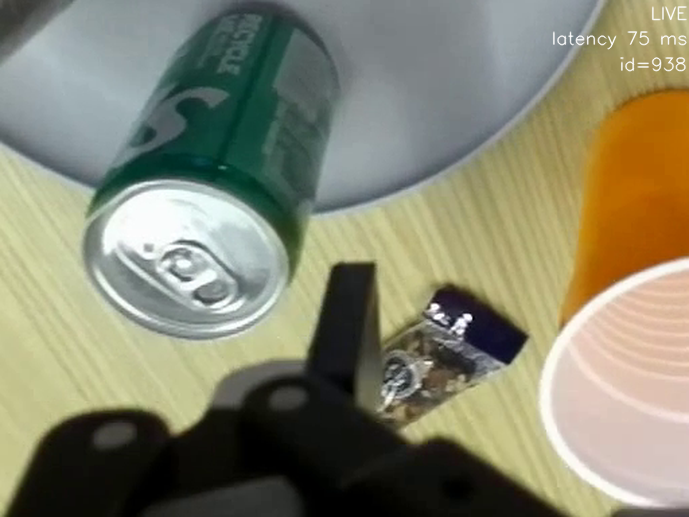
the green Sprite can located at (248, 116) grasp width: 5 centimetres
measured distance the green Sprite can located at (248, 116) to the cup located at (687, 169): 13 centimetres
